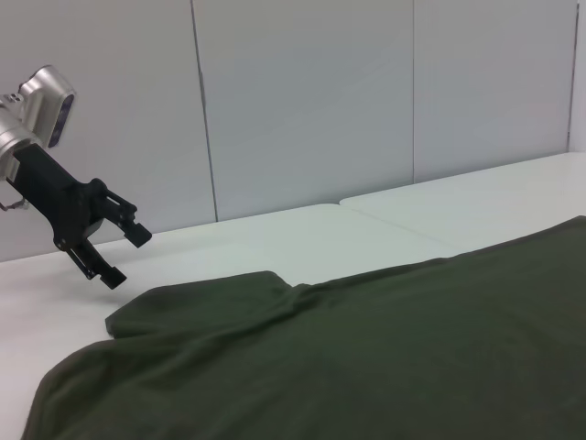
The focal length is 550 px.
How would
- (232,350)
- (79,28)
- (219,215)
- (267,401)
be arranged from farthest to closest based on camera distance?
(219,215) > (79,28) > (232,350) > (267,401)

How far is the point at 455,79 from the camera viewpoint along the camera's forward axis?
40.78 inches

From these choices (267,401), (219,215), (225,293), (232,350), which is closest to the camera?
(267,401)

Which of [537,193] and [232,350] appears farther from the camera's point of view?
[537,193]

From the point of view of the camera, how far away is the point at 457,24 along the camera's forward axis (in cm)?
100.6

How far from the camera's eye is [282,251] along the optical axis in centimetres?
72.2

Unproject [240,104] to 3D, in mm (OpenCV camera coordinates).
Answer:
(-90, -179, 858)

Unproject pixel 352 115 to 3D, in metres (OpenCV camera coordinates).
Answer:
(0.092, -0.181, 0.954)

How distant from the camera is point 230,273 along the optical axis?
2.156 ft

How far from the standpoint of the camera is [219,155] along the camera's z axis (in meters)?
0.86

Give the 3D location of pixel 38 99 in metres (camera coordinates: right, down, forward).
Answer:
(-0.295, -0.138, 0.637)

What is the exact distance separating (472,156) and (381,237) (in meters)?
0.45

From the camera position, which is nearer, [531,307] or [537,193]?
[531,307]

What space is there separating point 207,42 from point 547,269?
0.55m

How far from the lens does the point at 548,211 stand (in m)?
0.81

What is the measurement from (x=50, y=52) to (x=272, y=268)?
403 millimetres

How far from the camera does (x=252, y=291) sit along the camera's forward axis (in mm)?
582

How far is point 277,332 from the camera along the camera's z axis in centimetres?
48.3

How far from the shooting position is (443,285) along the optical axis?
0.57m

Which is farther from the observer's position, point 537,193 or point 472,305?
point 537,193

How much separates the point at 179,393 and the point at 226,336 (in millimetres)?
82

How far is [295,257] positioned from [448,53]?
547 millimetres

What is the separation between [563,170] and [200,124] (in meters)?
0.68
